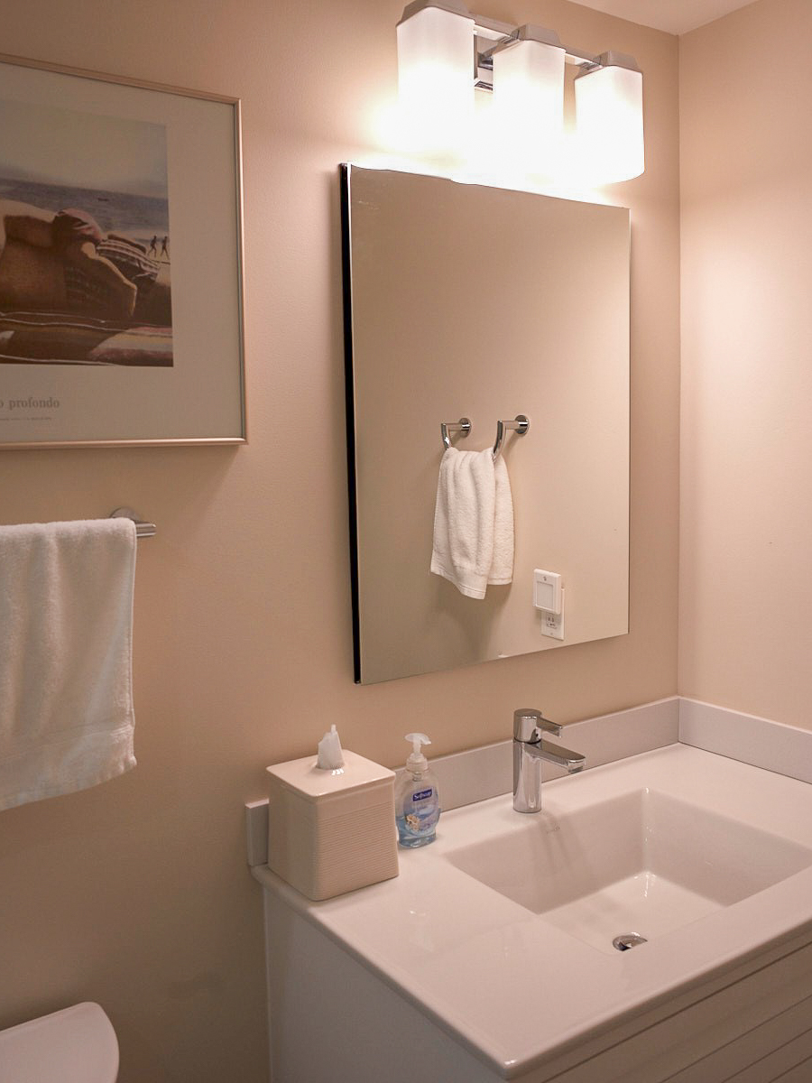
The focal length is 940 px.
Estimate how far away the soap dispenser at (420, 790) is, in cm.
146.5
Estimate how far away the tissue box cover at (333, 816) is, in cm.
131.6
